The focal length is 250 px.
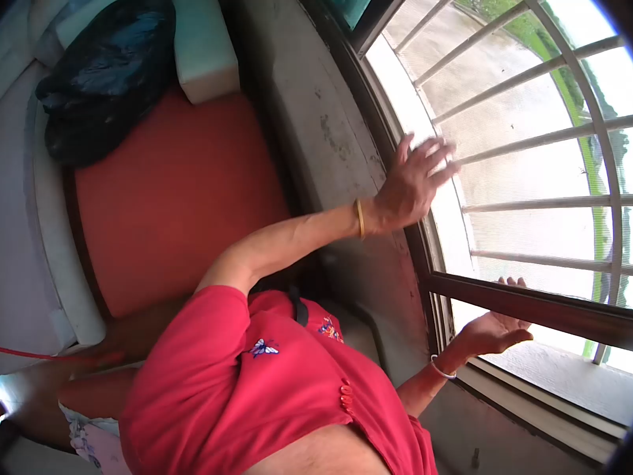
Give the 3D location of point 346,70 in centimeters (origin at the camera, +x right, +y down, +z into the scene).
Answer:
(6.3, -33.3, 40.6)

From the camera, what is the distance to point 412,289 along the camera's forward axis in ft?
1.647

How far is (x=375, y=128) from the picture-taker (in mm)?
416

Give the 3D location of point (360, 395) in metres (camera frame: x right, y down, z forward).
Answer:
(0.048, 0.165, 0.217)

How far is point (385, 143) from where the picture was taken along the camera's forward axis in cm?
41.1

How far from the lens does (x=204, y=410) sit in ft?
0.426

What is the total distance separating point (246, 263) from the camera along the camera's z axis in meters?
0.291

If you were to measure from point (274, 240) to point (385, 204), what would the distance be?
0.155 m

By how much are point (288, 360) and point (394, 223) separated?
21.8 centimetres

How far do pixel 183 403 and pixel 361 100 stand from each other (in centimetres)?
51.1

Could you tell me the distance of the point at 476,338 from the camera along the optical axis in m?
0.282

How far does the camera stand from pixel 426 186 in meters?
0.283

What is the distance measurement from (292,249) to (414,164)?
197mm

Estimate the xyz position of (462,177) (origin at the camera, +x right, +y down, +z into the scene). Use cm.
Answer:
(37.0, -15.1, 52.6)

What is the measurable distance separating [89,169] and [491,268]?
4.706 feet

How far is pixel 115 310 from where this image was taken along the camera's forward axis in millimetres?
721

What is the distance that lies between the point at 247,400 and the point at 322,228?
0.229m

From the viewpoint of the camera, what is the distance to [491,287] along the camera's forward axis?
263 millimetres
